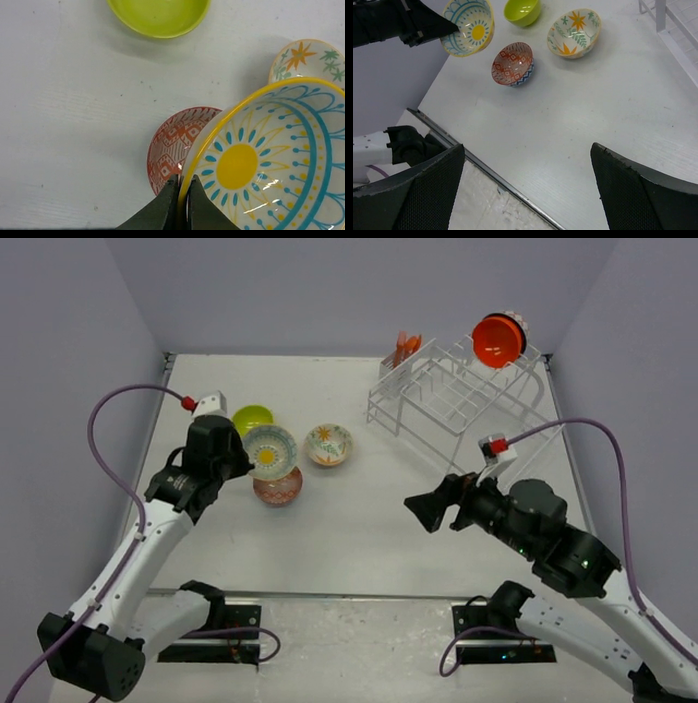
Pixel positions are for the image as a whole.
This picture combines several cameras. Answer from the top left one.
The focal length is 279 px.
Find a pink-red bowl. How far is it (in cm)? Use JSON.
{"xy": [171, 149], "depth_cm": 31.9}
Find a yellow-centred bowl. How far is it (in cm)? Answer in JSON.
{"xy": [279, 160], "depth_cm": 18.5}
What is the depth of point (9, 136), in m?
0.290
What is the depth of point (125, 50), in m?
0.322
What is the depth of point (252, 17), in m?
0.364
